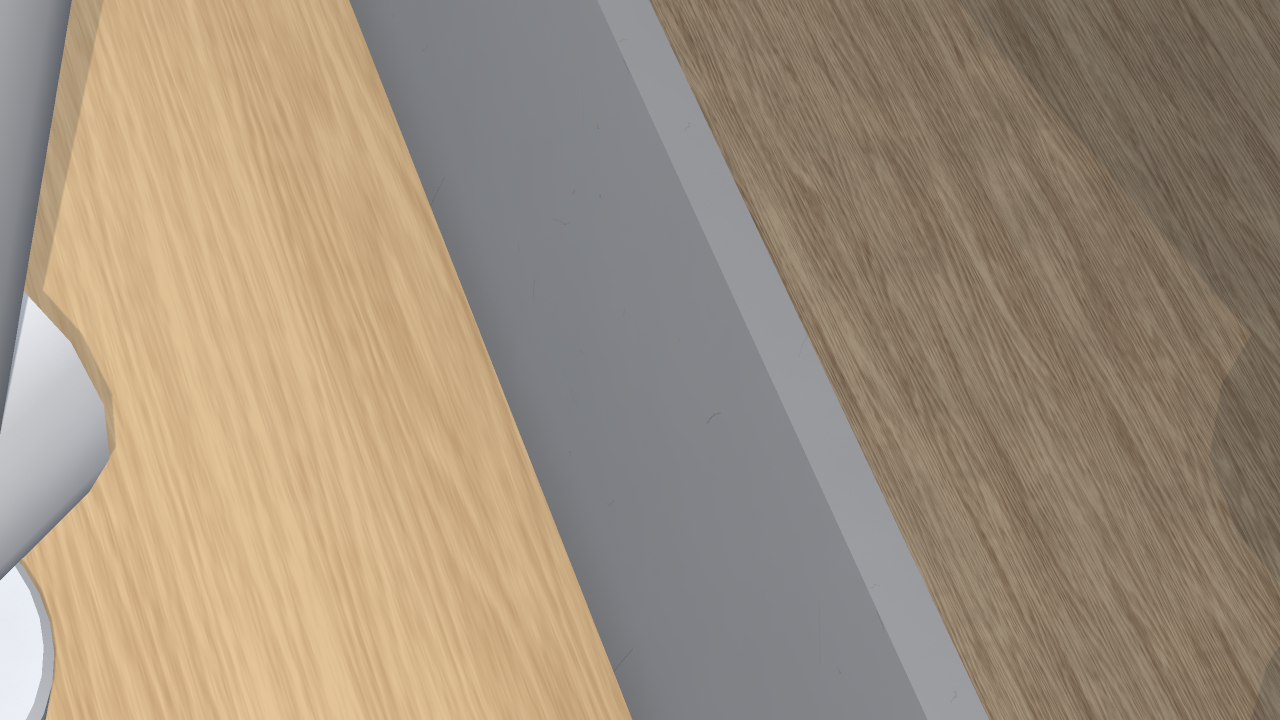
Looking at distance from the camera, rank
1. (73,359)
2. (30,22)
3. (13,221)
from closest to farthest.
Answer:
(30,22) < (13,221) < (73,359)

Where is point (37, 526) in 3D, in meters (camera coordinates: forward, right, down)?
(0.881, -0.190, 0.053)

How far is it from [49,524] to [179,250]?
263mm

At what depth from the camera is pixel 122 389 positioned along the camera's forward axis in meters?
1.090

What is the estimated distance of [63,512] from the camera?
905 millimetres

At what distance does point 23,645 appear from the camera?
96.8cm

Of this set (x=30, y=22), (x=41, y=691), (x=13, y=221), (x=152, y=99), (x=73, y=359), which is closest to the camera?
(x=30, y=22)

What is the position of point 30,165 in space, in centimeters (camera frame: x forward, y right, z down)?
(74.2, -16.2, -5.2)

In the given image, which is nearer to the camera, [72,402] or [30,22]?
[30,22]

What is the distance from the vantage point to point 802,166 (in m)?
2.189

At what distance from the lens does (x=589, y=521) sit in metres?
1.071

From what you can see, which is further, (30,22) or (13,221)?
(13,221)

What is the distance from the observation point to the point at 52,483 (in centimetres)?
87.9

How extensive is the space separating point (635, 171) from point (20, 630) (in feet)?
0.883

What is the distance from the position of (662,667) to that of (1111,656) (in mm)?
998

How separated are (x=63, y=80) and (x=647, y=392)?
1.082 feet

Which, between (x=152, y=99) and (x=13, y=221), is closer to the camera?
(x=13, y=221)

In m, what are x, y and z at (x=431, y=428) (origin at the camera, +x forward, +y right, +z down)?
(1.118, -0.084, 0.027)

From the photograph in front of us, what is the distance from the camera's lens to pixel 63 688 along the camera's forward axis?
39.43 inches

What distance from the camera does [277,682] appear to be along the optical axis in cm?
102.6

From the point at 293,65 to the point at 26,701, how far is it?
0.369 metres

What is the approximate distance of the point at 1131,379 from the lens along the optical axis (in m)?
2.137

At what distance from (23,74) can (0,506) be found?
198mm
